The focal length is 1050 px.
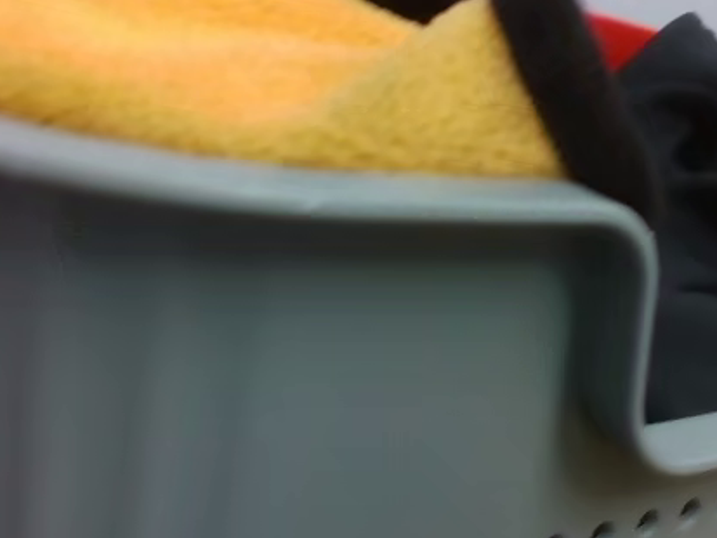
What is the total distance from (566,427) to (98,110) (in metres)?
0.07

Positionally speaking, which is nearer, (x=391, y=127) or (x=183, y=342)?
(x=183, y=342)

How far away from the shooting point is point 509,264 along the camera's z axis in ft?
0.38

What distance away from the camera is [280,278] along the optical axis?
0.10 meters

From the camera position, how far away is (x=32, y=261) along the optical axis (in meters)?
0.10

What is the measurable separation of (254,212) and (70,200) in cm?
1.6

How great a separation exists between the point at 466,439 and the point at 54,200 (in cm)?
5.6

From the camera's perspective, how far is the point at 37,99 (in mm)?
135

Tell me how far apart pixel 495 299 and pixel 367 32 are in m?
0.07

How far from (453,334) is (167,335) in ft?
0.11

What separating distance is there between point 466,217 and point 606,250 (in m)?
0.02

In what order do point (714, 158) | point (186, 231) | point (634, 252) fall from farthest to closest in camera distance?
point (714, 158) → point (634, 252) → point (186, 231)

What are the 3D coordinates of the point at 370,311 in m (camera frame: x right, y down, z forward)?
(0.001, 0.004, 0.108)

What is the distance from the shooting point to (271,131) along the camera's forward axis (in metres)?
0.13

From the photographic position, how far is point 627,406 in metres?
0.13

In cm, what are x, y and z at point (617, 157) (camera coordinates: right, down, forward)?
(2.9, -1.3, 12.0)

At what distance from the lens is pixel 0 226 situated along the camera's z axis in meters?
0.10

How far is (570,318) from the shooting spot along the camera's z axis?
0.415 feet

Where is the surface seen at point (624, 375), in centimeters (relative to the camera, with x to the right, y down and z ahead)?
(3.3, 1.3, 12.9)

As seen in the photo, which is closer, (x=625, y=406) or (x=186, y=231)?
(x=186, y=231)

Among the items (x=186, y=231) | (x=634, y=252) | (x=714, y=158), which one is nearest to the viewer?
(x=186, y=231)

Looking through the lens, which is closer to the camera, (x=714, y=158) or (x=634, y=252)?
(x=634, y=252)

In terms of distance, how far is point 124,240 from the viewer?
0.10m
